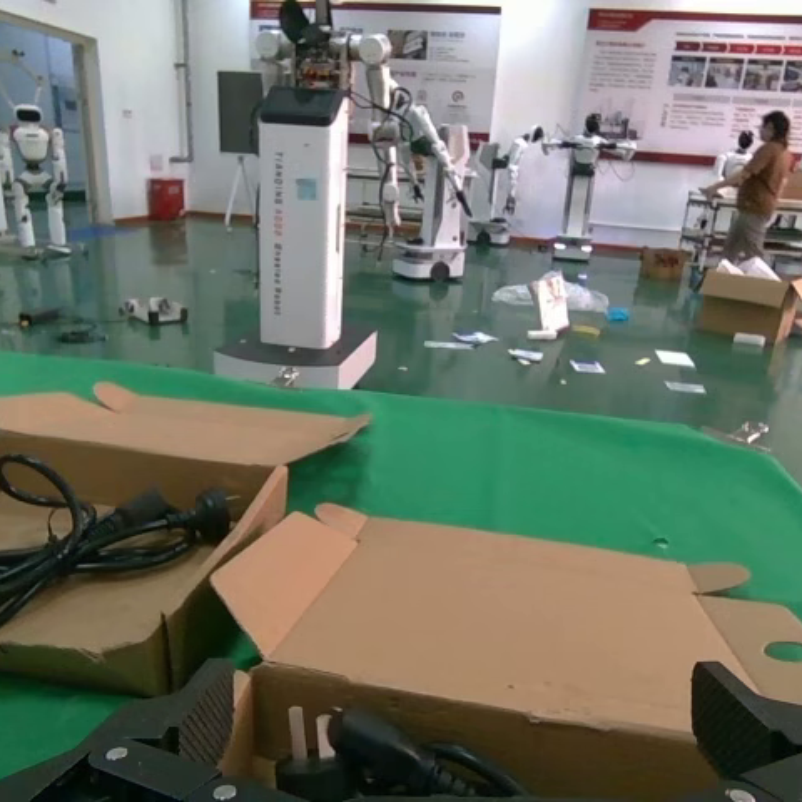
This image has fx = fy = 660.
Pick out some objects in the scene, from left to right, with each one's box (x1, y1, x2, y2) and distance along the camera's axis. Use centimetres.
red bin: [149, 179, 184, 221], 666.0 cm
white humanoid robot: [214, 0, 449, 389], 265.1 cm
red and white poster: [249, 0, 501, 140], 627.8 cm
black power cable: [327, 708, 528, 797], 25.3 cm
white wheeled robot: [393, 105, 471, 281], 552.5 cm
white humanoid robot: [470, 125, 545, 247], 665.6 cm
white plastic bag: [491, 271, 610, 314], 506.5 cm
white humanoid robot: [541, 114, 637, 262], 653.9 cm
open cardboard box: [640, 247, 692, 281], 626.0 cm

